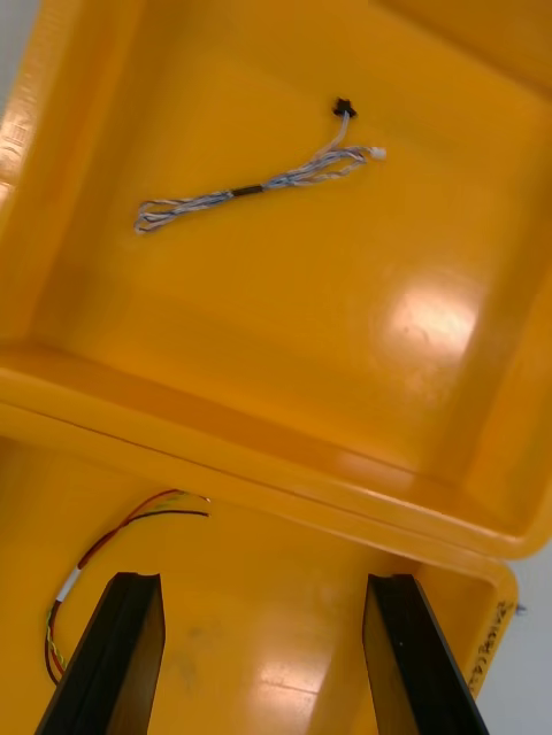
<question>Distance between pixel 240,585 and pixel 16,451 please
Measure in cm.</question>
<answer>16.6</answer>
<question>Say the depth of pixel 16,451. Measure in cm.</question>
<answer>26.8</answer>
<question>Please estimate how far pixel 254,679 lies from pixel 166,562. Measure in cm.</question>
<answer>10.9</answer>
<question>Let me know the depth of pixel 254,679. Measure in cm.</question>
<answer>31.1</answer>
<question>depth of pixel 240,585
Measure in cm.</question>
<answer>30.2</answer>
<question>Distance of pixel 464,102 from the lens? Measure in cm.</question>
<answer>29.0</answer>
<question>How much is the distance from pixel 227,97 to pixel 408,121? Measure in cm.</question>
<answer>11.5</answer>
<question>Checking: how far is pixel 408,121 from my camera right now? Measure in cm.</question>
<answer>28.5</answer>
